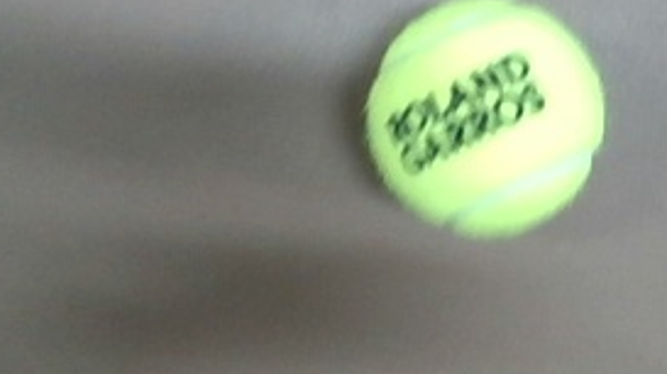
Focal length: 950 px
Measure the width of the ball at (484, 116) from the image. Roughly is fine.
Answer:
7 centimetres
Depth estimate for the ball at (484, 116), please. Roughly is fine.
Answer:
25 centimetres
